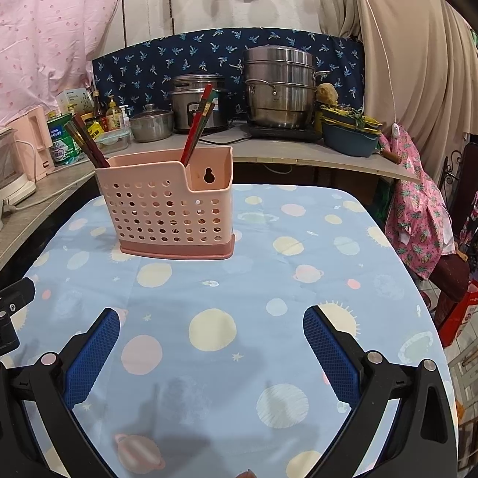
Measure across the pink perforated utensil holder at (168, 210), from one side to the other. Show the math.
Actual size ≈ 15.8 cm
Edges: (163, 150), (167, 258)
Size in pixels = √((167 - 163)² + (258 - 150)²) = 108 px
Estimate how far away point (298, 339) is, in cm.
21.7
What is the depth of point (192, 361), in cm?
21.0
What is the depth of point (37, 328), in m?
0.238
